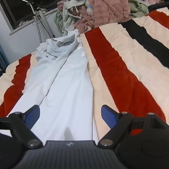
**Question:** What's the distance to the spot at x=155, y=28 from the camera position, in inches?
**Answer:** 18.4

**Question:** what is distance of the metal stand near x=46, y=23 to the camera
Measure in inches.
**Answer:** 50.1

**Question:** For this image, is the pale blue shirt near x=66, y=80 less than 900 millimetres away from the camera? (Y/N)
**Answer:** Y

